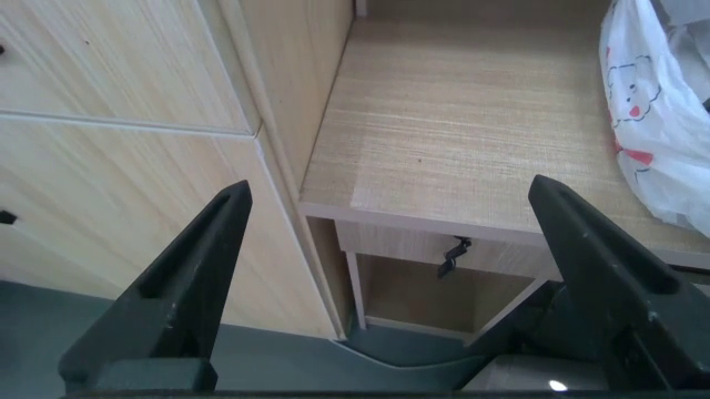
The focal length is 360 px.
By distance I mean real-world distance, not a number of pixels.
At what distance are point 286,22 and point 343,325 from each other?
0.660m

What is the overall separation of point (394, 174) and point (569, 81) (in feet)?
0.825

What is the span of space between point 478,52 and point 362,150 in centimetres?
21.5

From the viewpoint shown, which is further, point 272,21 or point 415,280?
point 415,280

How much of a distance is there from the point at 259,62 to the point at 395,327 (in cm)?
79.3

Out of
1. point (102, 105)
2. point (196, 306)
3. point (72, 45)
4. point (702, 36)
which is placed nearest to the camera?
point (196, 306)

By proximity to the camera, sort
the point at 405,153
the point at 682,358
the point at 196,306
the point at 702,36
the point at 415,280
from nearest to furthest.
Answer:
the point at 682,358 → the point at 196,306 → the point at 405,153 → the point at 702,36 → the point at 415,280

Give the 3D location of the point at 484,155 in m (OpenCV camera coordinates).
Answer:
(0.136, -0.052, 0.369)

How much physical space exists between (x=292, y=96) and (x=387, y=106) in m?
0.144

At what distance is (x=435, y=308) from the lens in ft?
2.731

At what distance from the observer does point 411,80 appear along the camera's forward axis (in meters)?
0.429

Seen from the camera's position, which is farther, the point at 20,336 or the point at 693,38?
the point at 20,336

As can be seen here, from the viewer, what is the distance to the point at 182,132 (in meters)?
0.264

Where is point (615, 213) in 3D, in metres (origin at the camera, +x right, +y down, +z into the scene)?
(0.243, 0.006, 0.329)

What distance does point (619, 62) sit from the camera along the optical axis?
0.347 metres

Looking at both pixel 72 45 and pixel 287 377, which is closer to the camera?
pixel 72 45

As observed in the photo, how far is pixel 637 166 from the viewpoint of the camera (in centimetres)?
32.1

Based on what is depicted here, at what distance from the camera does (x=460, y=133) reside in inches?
15.16

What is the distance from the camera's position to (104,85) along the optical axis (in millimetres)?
235

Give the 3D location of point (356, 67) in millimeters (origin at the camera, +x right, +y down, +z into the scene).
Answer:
(6, -172, 443)

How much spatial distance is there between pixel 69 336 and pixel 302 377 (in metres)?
0.632

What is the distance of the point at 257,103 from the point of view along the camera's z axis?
251 mm

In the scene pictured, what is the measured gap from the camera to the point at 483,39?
1.532 feet
